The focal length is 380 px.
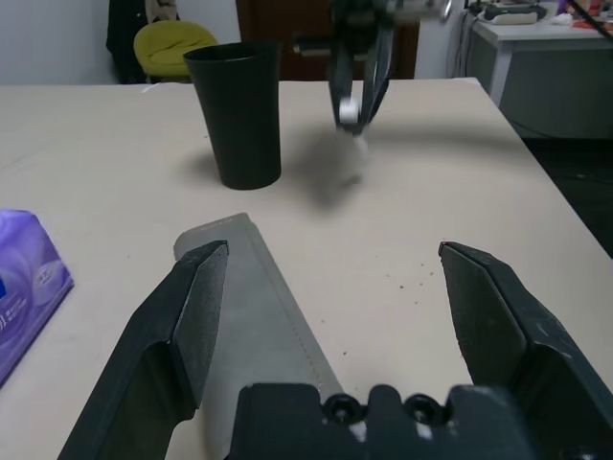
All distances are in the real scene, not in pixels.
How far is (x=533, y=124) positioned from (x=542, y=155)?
0.570 ft

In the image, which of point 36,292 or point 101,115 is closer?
point 36,292

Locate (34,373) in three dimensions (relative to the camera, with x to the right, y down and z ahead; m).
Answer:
(-0.149, 0.077, 0.205)

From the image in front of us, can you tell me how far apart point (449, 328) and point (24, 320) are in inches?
9.49

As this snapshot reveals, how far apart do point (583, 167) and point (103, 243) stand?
2.203 meters

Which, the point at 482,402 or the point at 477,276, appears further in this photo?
the point at 477,276

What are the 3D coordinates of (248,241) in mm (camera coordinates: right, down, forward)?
(-37, 6, 242)

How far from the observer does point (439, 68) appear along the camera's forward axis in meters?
1.926

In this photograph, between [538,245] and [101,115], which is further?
[101,115]

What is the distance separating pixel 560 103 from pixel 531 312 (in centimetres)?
225.8

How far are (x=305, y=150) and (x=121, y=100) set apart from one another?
16.31 inches

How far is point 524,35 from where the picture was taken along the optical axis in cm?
118.8

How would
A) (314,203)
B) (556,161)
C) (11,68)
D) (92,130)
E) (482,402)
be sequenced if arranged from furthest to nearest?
1. (556,161)
2. (11,68)
3. (92,130)
4. (314,203)
5. (482,402)

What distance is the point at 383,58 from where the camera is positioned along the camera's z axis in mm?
283

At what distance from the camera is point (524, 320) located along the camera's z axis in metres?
0.081

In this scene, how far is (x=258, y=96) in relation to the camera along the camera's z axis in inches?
12.32

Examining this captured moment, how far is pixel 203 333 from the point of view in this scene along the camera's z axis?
3.80 inches

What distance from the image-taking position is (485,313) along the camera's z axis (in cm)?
9.4

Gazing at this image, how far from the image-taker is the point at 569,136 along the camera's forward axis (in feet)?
6.395

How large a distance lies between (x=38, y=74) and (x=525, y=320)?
2048 millimetres

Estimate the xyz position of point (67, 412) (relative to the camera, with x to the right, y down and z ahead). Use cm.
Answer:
(-11.9, 9.0, 18.6)

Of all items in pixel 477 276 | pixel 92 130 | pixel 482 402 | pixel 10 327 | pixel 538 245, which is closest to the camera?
pixel 482 402

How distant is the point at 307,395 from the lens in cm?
6.2
